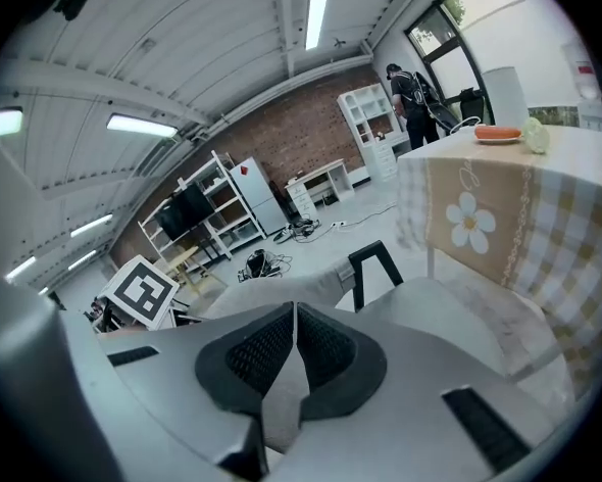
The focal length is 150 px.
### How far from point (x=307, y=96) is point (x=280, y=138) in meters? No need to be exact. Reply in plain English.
It's about 1.1m.

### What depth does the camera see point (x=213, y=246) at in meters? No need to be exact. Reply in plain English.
I'd say 3.2m.

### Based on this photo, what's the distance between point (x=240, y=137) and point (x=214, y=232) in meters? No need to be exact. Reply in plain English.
Looks like 2.1m.

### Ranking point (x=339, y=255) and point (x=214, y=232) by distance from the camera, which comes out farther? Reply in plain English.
My answer is point (x=214, y=232).

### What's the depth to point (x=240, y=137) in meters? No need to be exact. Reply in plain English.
Looks like 2.8m.

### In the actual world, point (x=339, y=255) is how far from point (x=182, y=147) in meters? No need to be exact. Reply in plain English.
I get 3.7m.

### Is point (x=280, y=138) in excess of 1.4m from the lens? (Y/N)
Y.

